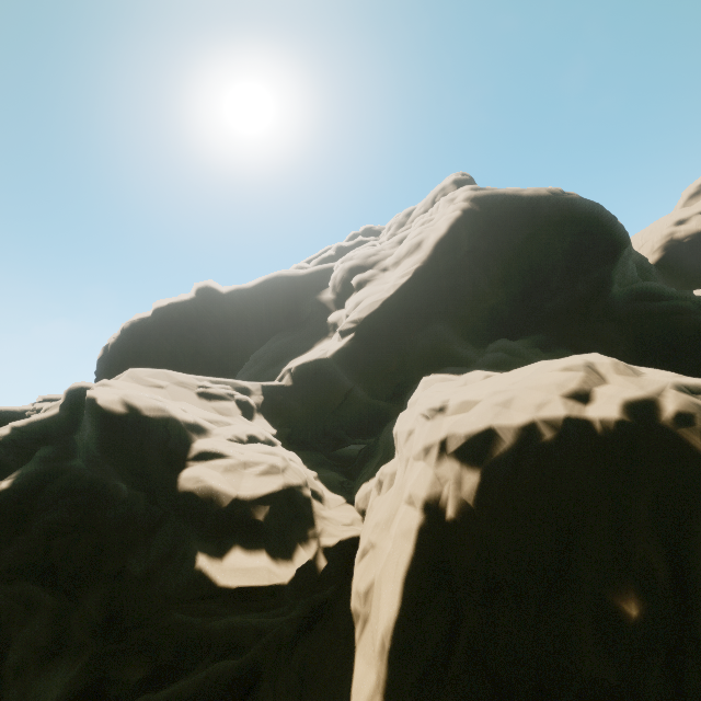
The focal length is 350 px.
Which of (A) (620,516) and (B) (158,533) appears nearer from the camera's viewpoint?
(A) (620,516)

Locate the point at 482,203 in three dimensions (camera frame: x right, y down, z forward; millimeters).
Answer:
(9120, -10179, 24219)

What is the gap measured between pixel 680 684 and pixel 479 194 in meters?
26.0

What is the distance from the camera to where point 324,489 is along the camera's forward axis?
1266cm

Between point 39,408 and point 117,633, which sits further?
point 39,408

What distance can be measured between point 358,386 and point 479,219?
14.5m

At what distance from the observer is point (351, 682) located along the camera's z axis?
7.09 metres

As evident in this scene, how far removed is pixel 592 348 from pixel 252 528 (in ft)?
56.9

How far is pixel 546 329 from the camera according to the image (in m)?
18.9

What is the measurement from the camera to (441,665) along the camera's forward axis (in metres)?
6.50

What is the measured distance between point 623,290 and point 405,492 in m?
23.7

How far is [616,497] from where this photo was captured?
6.86 metres

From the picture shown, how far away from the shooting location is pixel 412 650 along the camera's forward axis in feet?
21.4

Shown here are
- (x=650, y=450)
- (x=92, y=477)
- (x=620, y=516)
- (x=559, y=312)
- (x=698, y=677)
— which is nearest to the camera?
(x=698, y=677)

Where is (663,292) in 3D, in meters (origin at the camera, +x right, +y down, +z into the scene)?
(19.39, -3.57, 21.73)

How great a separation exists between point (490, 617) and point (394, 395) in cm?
911

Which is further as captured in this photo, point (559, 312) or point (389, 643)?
point (559, 312)

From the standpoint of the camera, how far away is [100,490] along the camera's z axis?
8.62 meters

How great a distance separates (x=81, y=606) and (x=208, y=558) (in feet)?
11.2

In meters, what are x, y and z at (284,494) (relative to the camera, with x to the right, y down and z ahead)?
(-1.77, 3.84, 9.34)

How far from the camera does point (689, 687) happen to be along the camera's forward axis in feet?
16.6

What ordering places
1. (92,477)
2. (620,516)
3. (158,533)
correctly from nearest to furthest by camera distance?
(620,516)
(158,533)
(92,477)

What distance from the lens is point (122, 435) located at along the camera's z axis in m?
7.53
